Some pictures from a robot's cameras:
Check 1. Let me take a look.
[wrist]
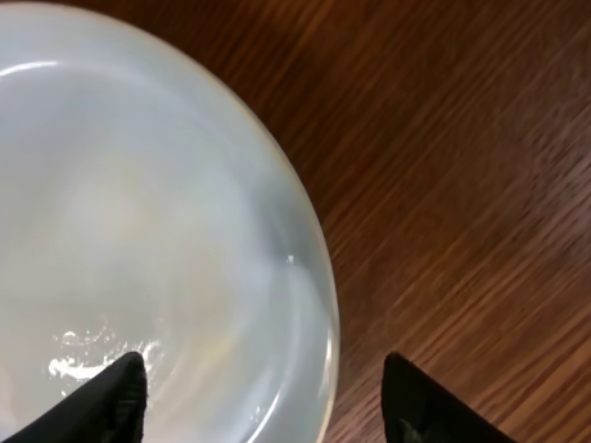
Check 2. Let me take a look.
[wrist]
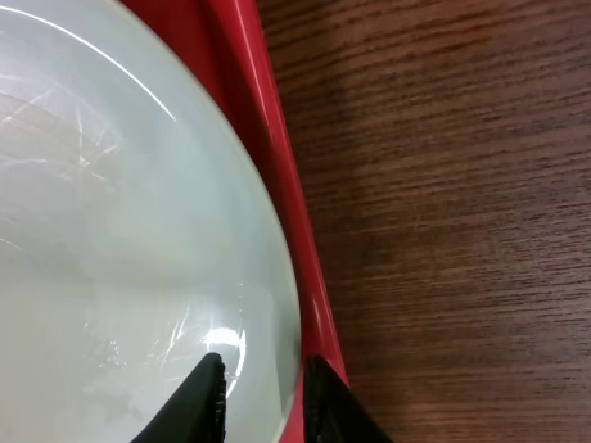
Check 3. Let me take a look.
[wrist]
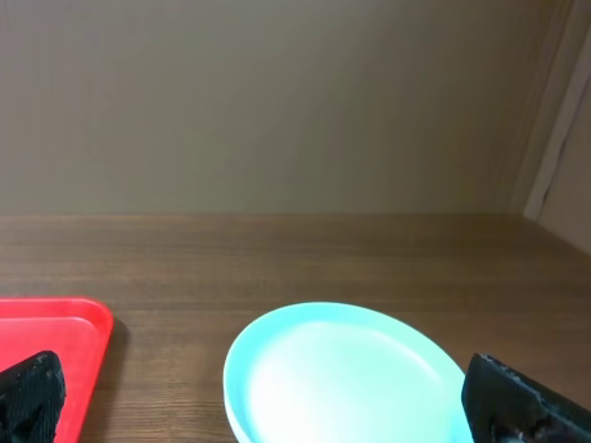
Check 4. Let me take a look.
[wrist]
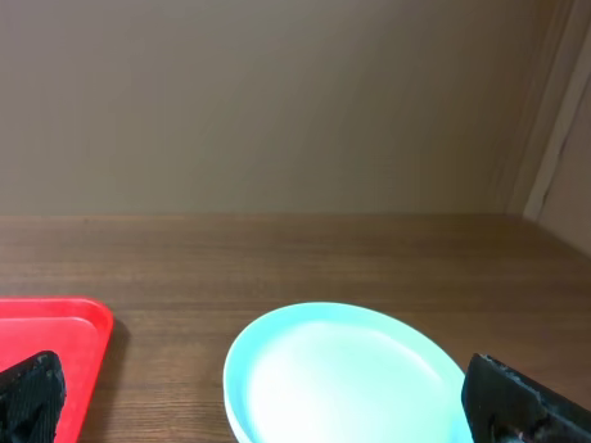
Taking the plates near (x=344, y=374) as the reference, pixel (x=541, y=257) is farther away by 24.4 cm.
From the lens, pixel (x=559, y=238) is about 64.9 cm away.
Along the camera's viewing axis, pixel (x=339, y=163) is 62.7 cm out.
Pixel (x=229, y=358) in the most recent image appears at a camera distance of 30.8 cm.
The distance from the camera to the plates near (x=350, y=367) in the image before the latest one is 34.8 cm.
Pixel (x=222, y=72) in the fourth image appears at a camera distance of 53.8 cm.
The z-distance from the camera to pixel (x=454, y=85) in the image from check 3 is 61.0 cm.
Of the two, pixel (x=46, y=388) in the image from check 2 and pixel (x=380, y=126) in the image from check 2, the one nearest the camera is pixel (x=380, y=126) in the image from check 2.
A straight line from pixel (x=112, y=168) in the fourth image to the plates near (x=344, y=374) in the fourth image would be 41.7 cm long.
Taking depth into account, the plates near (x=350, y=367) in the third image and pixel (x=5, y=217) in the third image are 50.9 cm apart.
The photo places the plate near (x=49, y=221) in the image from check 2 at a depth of 11.2 cm.
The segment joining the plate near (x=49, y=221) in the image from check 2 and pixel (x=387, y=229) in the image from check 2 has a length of 9.2 cm.
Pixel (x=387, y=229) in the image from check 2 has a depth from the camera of 10.9 cm.
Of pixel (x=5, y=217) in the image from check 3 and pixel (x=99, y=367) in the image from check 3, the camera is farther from pixel (x=5, y=217) in the image from check 3.
